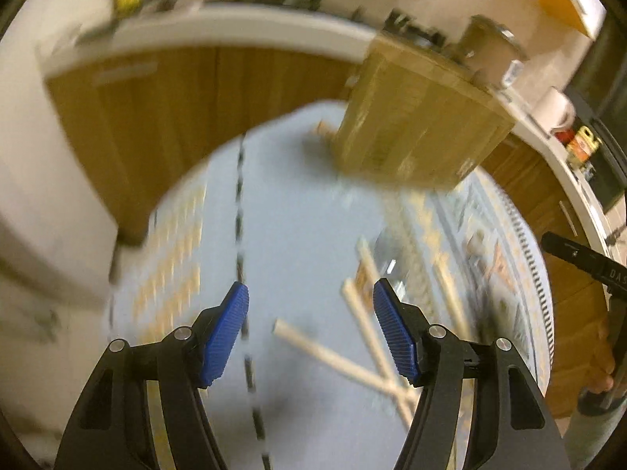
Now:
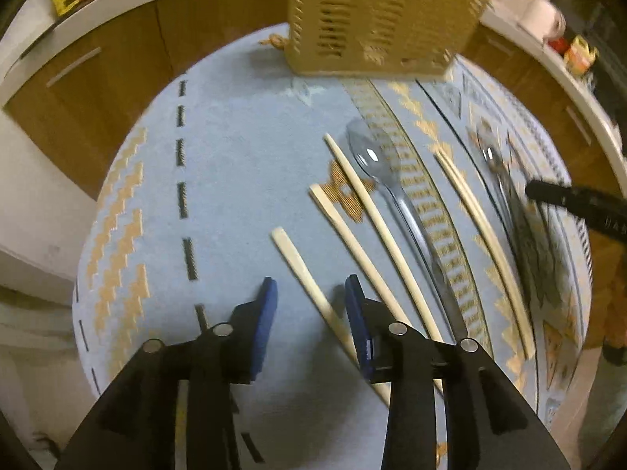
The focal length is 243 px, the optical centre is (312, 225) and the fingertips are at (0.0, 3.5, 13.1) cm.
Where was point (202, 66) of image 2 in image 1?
[261, 139]
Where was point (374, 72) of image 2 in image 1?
[403, 181]
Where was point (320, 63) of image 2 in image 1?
[362, 167]
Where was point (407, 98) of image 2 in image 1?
[423, 210]
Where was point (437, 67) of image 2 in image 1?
[452, 180]
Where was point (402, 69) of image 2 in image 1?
[425, 179]
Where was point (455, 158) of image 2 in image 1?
[448, 267]
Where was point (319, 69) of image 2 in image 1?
[360, 172]
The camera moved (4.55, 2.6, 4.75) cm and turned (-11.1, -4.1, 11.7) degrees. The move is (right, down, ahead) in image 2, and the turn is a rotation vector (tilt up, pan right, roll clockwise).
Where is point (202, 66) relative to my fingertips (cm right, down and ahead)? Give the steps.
Same point in image 1: (261, 139)
Lens distortion: too large to triangulate
Estimated depth ≈ 18.8 cm
Right of the camera ≈ -11.1 cm
Down from the camera ≈ -16.0 cm
From the fingertips = (right, down, depth) - fingertips = (-11.1, -16.0, 18.8) - (0.0, 3.5, 13.1) = (-11.1, -19.5, 5.7) cm
Between the fingers? no
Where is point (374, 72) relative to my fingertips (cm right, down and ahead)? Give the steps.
Same point in image 1: (403, 181)
Lens distortion: too large to triangulate
Estimated depth ≈ 19.4 cm
Right of the camera ≈ 6.0 cm
Down from the camera ≈ -14.7 cm
From the fingertips = (right, down, depth) - fingertips = (6.0, -14.7, 19.4) - (0.0, 3.5, 13.1) = (6.0, -18.2, 6.3) cm
Between the fingers? no
